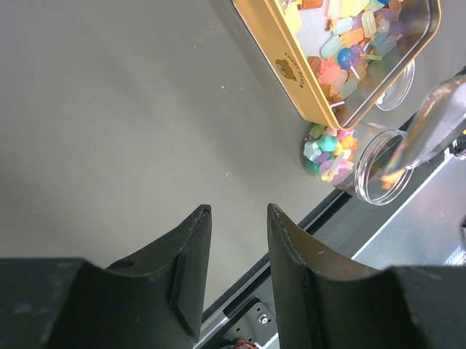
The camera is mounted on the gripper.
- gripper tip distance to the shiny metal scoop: 7.6 inches
